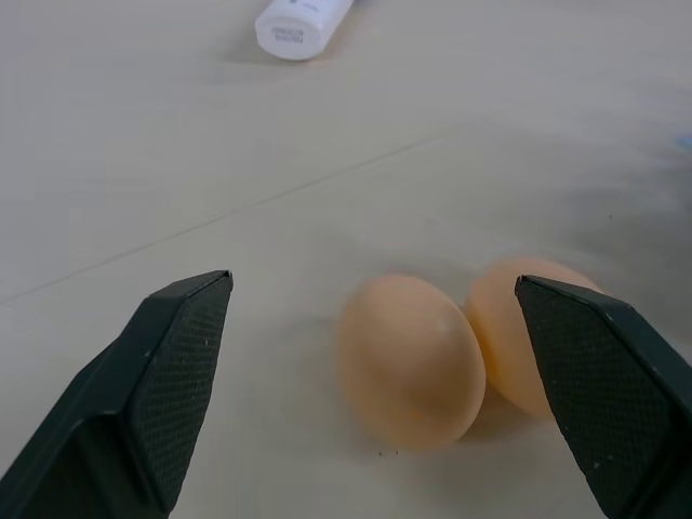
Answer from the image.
The point at (594,346) appears at a camera distance of 7.3 cm.
The distance between the lens and the point at (380,414) is 11.1 cm.
A string stretched from the point at (662,496) to the point at (594,346) would measure 2.3 cm.
Comparing the point at (662,496) with the point at (346,47), the object at greater depth is the point at (346,47).
By my estimate, the point at (149,446) is 6.1 cm from the camera.
In this image, the depth of the point at (638,461) is roughly 6.2 cm.
